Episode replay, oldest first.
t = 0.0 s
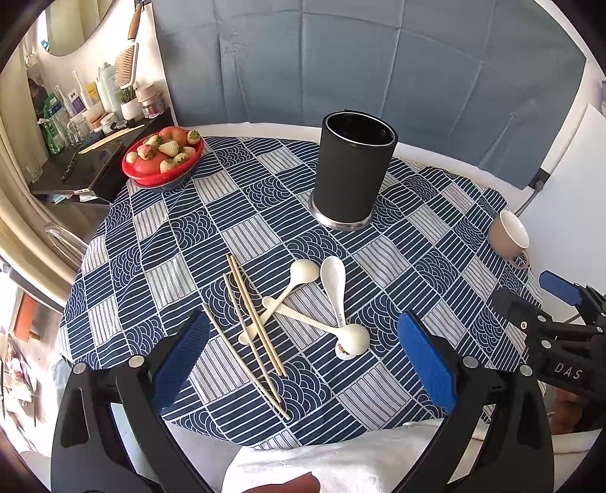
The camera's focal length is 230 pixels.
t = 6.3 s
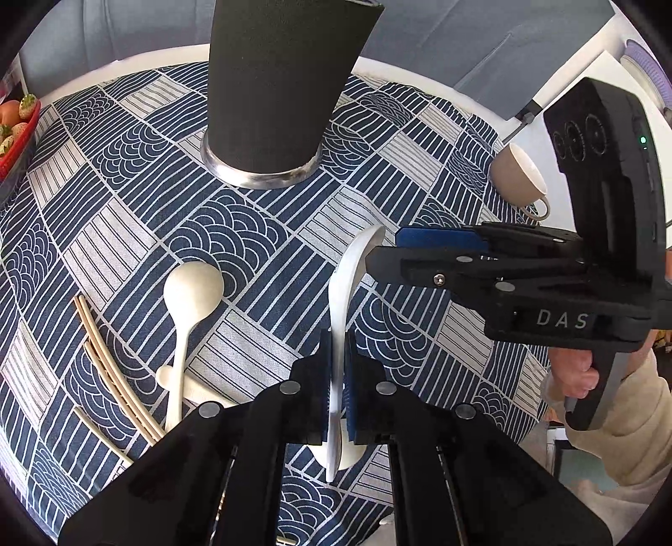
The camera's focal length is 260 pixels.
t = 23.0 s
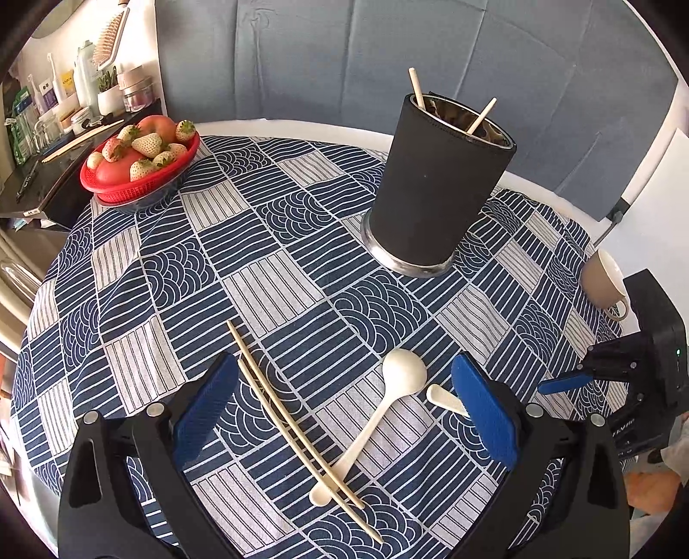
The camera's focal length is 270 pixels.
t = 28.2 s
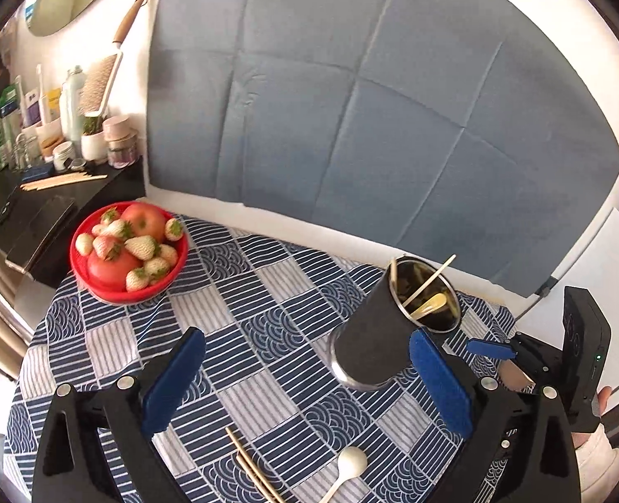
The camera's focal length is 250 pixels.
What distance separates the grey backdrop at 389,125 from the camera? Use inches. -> ~14.7 in.
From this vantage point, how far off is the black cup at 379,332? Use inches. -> ~9.9 in.
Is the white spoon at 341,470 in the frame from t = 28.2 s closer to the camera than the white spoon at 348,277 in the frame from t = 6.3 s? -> No.
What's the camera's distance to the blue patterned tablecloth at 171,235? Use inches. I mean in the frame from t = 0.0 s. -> ~14.2 in.
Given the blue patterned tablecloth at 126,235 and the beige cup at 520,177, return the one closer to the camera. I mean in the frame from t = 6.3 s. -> The blue patterned tablecloth.
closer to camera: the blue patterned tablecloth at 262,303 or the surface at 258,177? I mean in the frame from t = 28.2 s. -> The blue patterned tablecloth at 262,303.
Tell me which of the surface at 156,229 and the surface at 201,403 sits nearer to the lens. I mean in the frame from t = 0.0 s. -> The surface at 201,403.
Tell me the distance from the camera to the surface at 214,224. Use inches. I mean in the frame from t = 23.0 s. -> ~10.9 in.
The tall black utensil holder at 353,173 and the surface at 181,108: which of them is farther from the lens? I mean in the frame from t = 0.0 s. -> The surface at 181,108.
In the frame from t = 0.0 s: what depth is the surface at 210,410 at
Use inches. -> ~8.8 in.
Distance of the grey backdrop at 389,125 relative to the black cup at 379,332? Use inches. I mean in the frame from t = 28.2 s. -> ~12.7 in.
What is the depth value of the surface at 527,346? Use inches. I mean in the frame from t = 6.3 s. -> ~10.0 in.
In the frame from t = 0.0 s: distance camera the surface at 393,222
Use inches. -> ~15.5 in.
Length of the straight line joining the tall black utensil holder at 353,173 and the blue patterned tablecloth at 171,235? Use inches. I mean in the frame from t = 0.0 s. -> ~12.3 in.
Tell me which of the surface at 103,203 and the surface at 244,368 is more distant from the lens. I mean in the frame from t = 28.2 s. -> The surface at 103,203.
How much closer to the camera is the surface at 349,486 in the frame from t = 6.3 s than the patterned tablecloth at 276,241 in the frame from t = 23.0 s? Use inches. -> 5.2 in.
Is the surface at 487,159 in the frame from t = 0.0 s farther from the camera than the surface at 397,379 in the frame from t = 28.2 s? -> Yes.
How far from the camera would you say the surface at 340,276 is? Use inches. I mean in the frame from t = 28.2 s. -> ~18.0 in.
